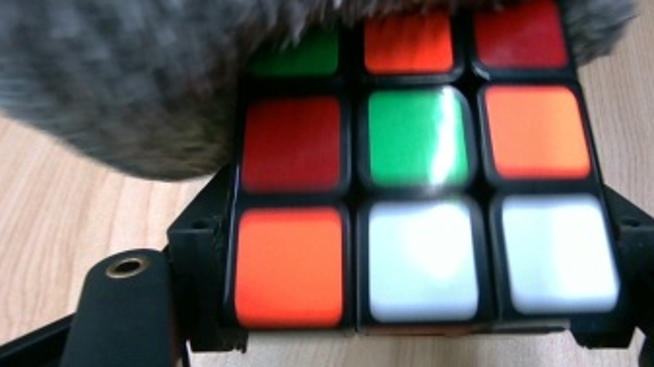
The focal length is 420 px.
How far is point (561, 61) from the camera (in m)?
0.076
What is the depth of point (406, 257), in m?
0.067
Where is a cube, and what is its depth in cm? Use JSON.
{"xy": [414, 166], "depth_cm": 7.2}
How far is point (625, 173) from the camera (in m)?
0.163
